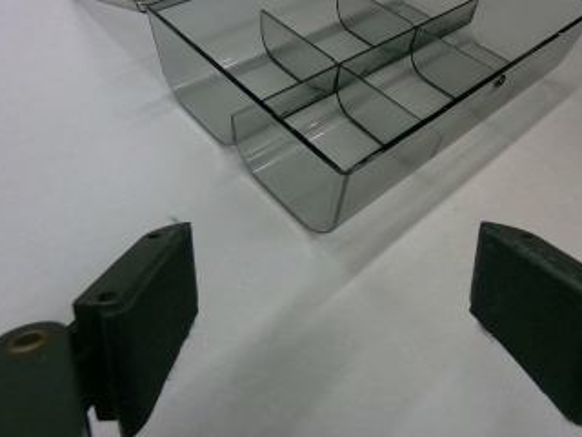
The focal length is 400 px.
At which pixel can you see the box, and how far away, in cm? (Use unknown if it's out of view.) -> 355,93, 19 centimeters
